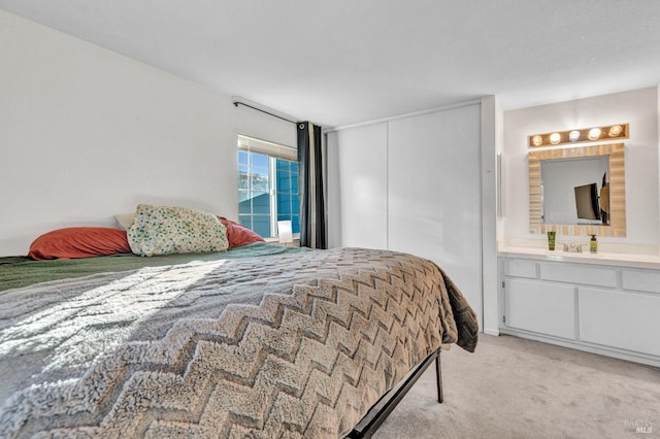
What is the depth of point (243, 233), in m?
2.428
